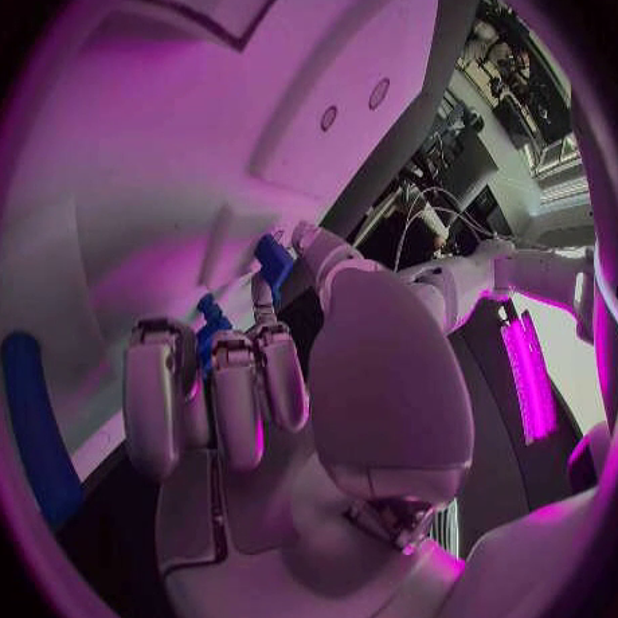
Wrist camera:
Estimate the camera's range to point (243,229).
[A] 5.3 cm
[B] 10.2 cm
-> B
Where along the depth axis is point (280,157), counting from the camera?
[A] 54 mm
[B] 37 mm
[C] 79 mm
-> C
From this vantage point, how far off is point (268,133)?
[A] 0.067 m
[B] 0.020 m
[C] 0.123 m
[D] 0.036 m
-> A
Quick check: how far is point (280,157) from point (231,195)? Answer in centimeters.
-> 2.9 cm
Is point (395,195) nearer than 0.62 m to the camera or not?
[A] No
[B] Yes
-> A
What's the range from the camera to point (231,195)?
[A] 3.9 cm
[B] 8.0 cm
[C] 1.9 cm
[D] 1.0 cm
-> B
